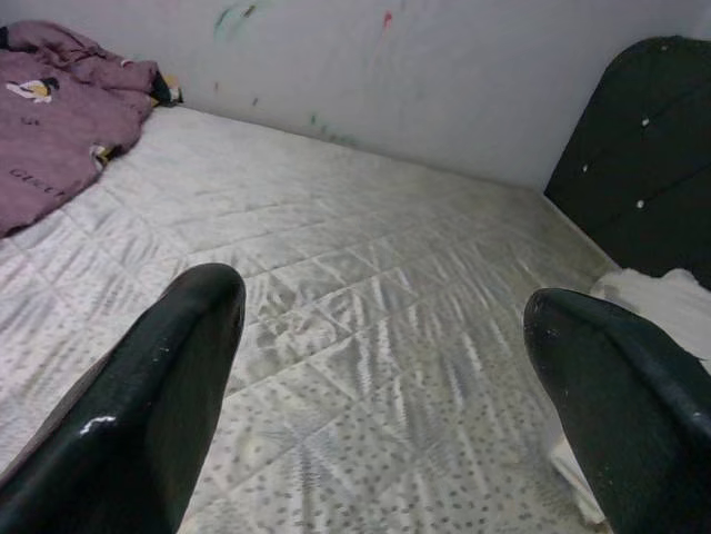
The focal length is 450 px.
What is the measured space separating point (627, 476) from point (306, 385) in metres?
0.512

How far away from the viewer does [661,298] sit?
2.408 ft

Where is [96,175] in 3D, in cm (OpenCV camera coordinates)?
(-49.0, -16.5, 84.1)

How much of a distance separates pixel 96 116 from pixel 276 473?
90.9 centimetres

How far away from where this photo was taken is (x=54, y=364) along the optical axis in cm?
49.0

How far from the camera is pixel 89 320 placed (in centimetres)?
55.3

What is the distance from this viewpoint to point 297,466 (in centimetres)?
46.3

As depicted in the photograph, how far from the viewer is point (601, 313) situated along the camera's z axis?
0.266 ft

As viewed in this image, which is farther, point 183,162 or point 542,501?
point 183,162

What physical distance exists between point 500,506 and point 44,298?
593 millimetres

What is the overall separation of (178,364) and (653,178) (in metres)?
1.320

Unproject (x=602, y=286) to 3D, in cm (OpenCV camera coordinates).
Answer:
(47.7, 4.4, 88.1)

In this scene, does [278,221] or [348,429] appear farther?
[278,221]

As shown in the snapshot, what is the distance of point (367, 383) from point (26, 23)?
128.7 centimetres

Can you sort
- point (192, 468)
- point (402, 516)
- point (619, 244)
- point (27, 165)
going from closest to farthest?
point (192, 468), point (402, 516), point (27, 165), point (619, 244)

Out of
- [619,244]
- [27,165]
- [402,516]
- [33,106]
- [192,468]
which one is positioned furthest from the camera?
[619,244]

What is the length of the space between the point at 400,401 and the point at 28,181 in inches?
27.25

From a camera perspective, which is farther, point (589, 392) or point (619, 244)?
point (619, 244)

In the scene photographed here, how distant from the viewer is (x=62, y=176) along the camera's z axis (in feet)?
2.591

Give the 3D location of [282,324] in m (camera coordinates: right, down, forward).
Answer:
(-0.107, 0.085, 0.642)

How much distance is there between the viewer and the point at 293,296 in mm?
701

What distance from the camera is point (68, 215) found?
0.723m

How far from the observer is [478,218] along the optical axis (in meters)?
1.196
